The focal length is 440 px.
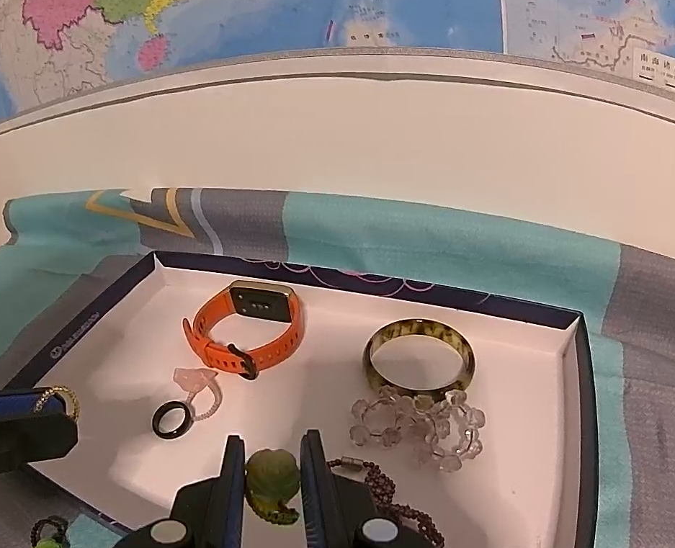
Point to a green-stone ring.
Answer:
(51, 543)

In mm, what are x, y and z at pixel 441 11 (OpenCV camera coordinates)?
(73, -172, 247)

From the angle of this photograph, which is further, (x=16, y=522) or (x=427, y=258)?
(x=427, y=258)

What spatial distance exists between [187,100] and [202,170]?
6.6cm

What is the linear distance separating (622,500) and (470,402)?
9.7 centimetres

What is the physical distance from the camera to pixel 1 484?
17.1 cm

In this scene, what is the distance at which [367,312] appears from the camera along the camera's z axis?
0.271m

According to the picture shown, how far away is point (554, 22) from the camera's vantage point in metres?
0.223

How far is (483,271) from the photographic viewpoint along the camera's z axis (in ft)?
0.998

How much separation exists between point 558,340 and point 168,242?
349 mm

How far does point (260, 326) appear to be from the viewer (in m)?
0.274

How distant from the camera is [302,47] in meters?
0.291

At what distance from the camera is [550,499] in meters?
0.164

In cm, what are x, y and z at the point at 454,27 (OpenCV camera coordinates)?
(8.1, -16.2, 25.0)

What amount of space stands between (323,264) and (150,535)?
0.291 m

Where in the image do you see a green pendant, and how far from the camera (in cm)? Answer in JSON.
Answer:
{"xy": [273, 479], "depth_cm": 11.0}

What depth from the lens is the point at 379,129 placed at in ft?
1.006

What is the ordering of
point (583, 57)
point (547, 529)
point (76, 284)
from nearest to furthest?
point (547, 529), point (583, 57), point (76, 284)

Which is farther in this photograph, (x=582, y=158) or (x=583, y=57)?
(x=582, y=158)
